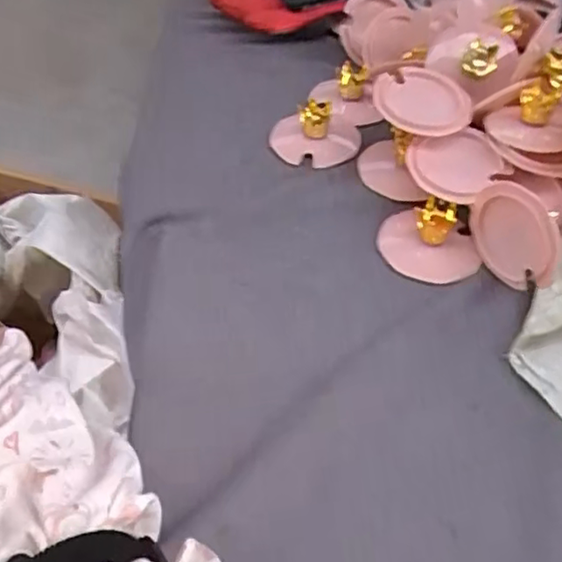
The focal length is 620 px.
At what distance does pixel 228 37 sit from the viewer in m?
0.678

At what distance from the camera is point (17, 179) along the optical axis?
106.9 cm

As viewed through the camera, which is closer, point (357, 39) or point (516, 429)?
point (516, 429)

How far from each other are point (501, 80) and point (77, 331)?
19.76 inches

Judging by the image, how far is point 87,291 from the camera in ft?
2.252

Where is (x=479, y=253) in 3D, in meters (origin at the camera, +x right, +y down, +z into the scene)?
(0.145, -0.020, 0.450)

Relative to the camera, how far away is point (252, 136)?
79.1 cm

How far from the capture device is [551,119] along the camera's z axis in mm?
462

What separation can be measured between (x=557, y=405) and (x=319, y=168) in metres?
0.264

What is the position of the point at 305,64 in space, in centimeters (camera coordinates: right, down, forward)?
(2.8, -24.0, 68.6)

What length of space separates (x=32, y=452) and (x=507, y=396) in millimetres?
272

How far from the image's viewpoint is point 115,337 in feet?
2.122

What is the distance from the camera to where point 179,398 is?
15.11 inches

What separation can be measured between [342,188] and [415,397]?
0.212 meters

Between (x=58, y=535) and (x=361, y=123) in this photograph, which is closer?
(x=58, y=535)

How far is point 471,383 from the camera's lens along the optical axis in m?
0.382

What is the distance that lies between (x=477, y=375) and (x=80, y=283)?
47.7 centimetres

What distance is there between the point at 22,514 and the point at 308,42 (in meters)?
0.584

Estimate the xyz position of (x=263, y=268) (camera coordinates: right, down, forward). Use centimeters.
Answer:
(-1.4, -1.0, 47.6)

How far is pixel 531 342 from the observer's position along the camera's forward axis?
0.397 metres

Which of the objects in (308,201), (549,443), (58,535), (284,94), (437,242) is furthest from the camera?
(284,94)

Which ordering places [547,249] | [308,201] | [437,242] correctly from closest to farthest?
[547,249] < [437,242] < [308,201]

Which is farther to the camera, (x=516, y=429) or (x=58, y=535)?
(x=516, y=429)
